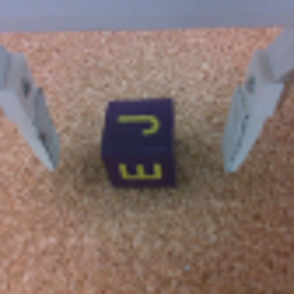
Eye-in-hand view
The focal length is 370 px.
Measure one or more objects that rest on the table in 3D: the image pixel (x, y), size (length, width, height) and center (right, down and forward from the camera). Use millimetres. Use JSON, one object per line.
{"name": "purple letter cube", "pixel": [138, 138], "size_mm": [36, 35, 36], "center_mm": [-2, -1, 198]}

